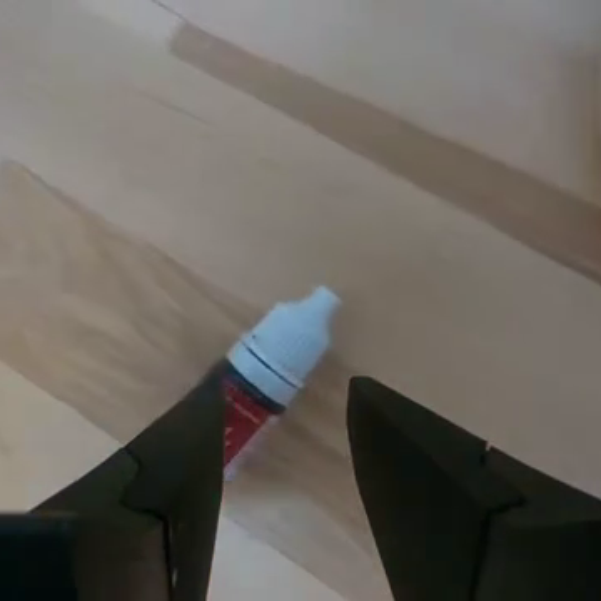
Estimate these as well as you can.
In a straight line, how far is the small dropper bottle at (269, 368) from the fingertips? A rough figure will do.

1cm

